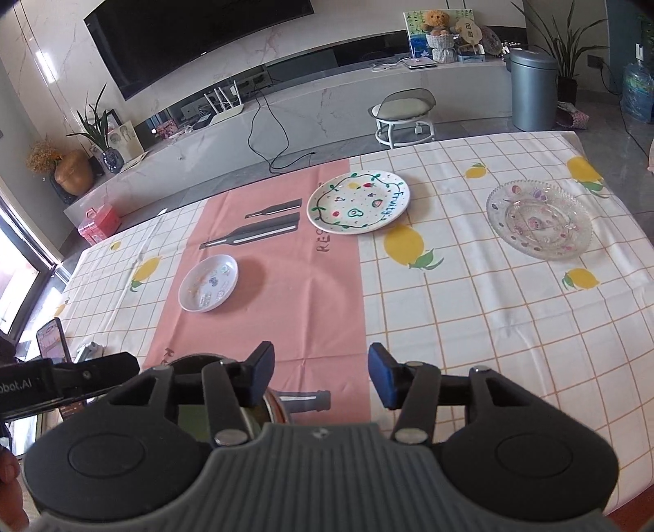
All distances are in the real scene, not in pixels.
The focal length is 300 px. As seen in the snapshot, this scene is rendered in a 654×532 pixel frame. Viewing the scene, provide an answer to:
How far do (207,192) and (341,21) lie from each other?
114.7 centimetres

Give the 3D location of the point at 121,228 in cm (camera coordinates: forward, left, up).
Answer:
(166.6, 130.1, 31.1)

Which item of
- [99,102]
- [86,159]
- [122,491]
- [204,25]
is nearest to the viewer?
[122,491]

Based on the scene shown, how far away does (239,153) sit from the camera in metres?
1.49

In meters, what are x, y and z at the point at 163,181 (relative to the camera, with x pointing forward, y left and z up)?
(1.599, 0.951, 0.568)

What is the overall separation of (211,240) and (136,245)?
23.8cm

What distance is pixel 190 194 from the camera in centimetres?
157.8

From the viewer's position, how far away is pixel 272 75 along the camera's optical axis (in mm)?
1384

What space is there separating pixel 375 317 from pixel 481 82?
142.8 cm

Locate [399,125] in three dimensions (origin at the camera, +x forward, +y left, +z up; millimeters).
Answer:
(1089, -306, 598)

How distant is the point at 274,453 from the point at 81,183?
2440 millimetres

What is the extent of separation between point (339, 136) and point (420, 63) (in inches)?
22.24

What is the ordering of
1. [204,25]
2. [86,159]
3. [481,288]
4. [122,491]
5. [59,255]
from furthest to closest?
[59,255] → [86,159] → [204,25] → [481,288] → [122,491]

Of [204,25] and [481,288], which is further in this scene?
[204,25]

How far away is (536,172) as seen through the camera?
1.168 ft

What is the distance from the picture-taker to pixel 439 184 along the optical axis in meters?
0.40

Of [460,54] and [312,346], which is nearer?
[312,346]

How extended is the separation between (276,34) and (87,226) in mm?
1629

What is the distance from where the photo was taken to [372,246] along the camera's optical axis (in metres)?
0.36

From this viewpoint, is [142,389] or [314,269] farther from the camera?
[314,269]

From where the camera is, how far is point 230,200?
539mm

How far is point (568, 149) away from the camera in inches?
14.46

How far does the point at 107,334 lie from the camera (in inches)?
15.81
